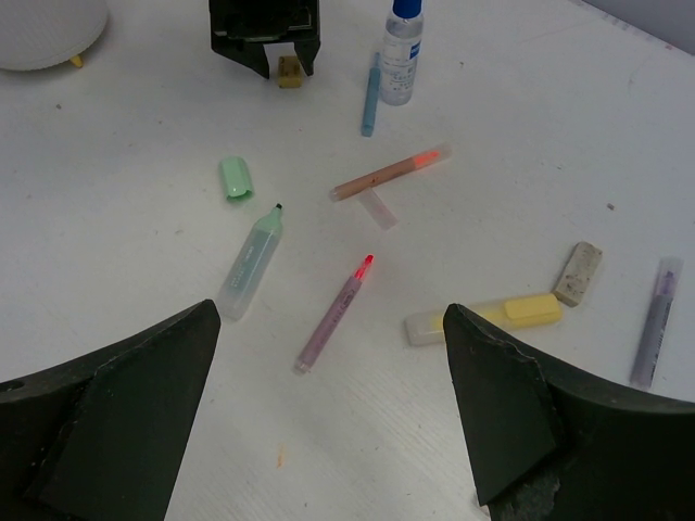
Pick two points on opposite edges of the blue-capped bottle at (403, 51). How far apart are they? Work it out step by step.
Real span ≈ 3.2 cm
Opposite edges: (382, 49), (418, 54)
Span in the image = √((418 − 382)² + (54 − 49)²) = 36 px
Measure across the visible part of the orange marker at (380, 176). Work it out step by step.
Real span ≈ 12.2 cm
Opposite edges: (330, 196), (451, 148)
Span in the image = √((451 − 330)² + (196 − 148)²) = 130 px
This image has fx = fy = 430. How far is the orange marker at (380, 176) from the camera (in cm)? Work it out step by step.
Depth = focal length × real span ÷ span in the image = 430 × 12.2 ÷ 130 = 40.4 cm
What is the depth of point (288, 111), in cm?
41.4
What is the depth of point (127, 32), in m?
0.460
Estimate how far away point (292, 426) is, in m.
0.297
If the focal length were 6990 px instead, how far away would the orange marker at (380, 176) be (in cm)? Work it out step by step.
Depth = focal length × real span ÷ span in the image = 6990 × 12.2 ÷ 130 = 656.0 cm
